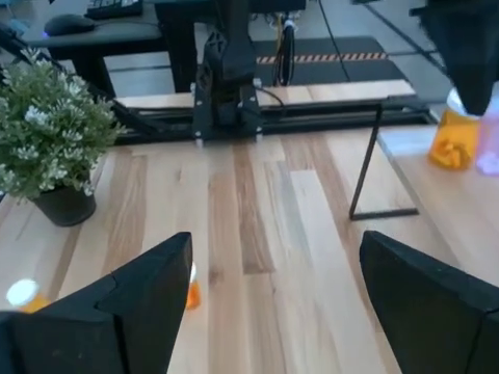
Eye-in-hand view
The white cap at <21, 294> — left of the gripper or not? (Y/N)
Y
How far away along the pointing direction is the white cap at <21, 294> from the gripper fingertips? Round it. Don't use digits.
eighteen centimetres
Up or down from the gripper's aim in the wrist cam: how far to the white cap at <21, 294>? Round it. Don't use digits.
sixteen centimetres down
